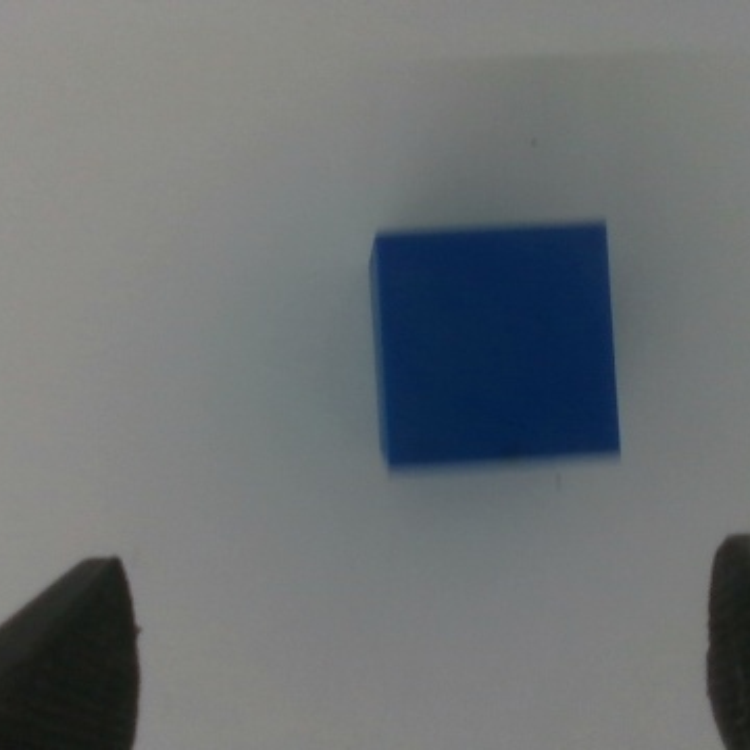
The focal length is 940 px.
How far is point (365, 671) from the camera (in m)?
0.249
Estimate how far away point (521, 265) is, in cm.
20.3
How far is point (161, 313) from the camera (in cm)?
24.8
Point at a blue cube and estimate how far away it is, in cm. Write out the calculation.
Location: (494, 342)
Edges: (375, 352), (614, 338)
Span in the image = √((614 - 375)² + (352 - 338)²) = 239 px
Actual span ≈ 5.2 cm
Distance = focal length × actual span / span in the image = 940 × 5.2 / 239 = 20.5 cm
